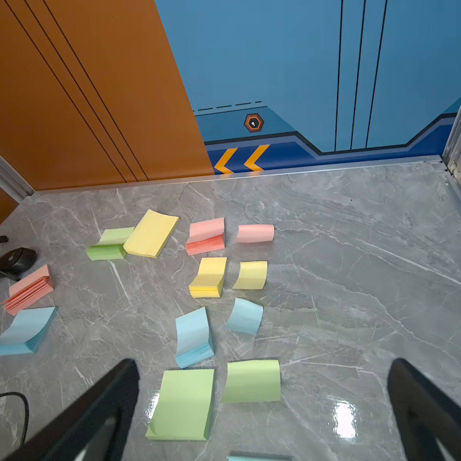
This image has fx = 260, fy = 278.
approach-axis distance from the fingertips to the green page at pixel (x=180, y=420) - 0.132 meters.
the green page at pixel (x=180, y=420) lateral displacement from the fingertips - Left by 0.110 meters.
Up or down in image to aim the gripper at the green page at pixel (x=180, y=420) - Down.
